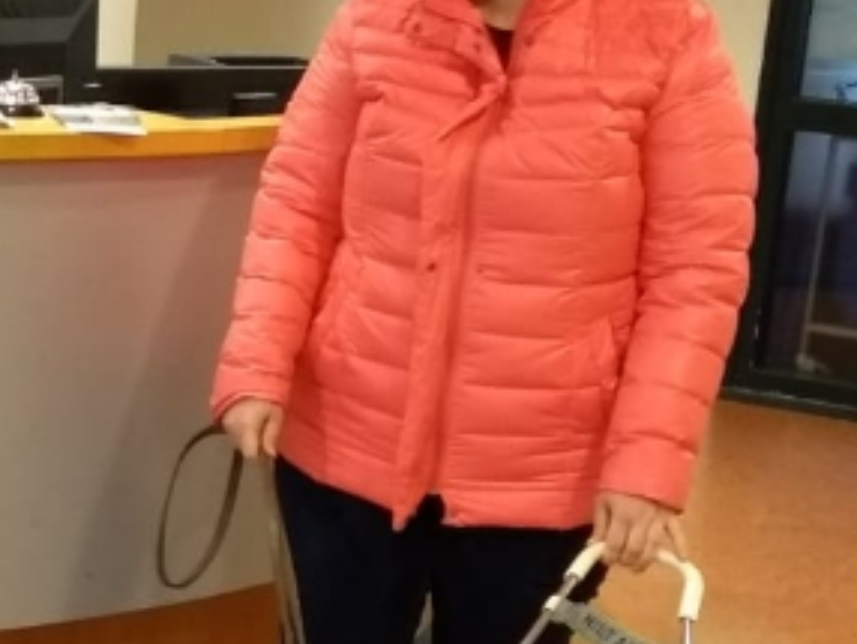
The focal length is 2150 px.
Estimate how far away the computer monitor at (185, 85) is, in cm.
326.7
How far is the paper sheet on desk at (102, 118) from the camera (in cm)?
264.5
